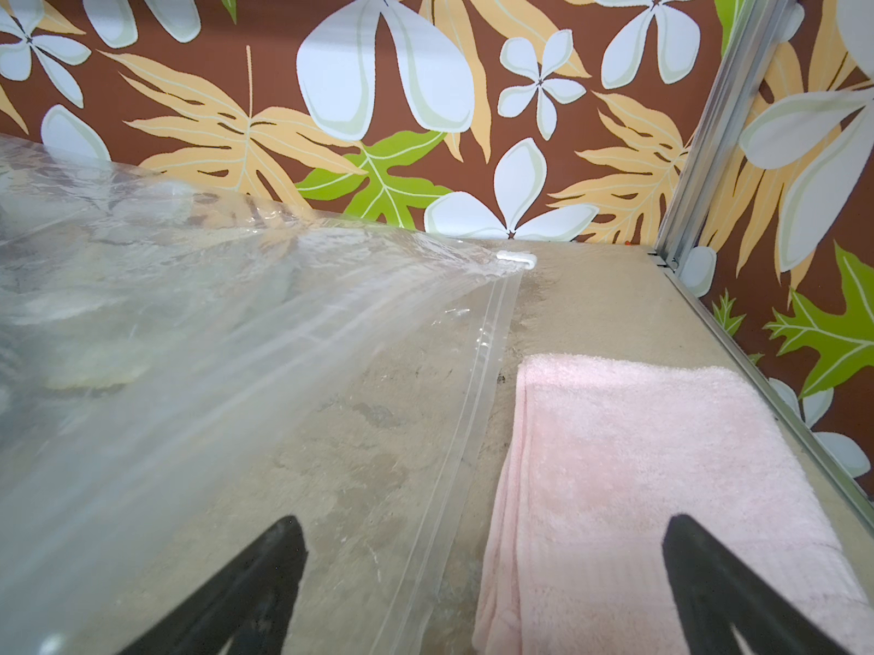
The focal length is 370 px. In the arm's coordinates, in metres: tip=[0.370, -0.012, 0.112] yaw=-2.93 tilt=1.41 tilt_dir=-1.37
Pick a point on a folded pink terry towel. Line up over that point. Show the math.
Folded pink terry towel: pixel (641, 453)
Spot straight below the gripper: below the picture
Gap right in the picture ~ 0.092 m
Gap up in the picture ~ 0.080 m
Picture right, in the arm's axes = (cos(yaw), sin(yaw)) = (cos(-2.93), sin(-2.93)) = (-0.978, -0.210)
Picture up, in the arm's axes = (-sin(yaw), cos(yaw)) = (0.210, -0.978)
Move = gap right * picture right + gap up * picture up = 0.092 * (-0.978, -0.210) + 0.080 * (0.210, -0.978) = (-0.073, -0.098) m
New position = tip + move = (0.370, -0.012) + (-0.073, -0.098) = (0.297, -0.110) m
Length of the move = sqrt((-0.073)**2 + (-0.098)**2) = 0.122 m
Lined up to begin with (within 0.02 m)? 0.122 >= 0.02, so no
